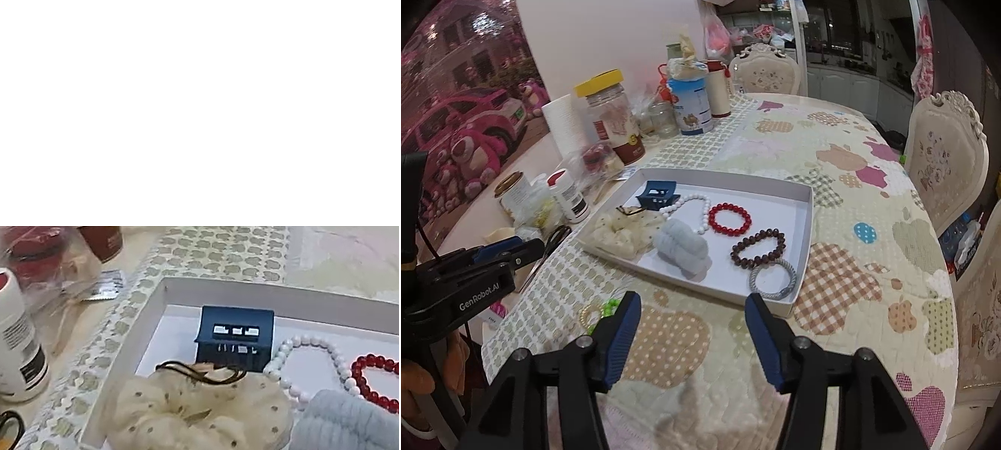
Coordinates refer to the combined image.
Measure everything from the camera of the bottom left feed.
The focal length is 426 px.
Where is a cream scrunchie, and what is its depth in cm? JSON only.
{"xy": [193, 422], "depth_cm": 28.1}
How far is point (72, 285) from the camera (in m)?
0.405
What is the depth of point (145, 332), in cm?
37.6
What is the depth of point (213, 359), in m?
0.345
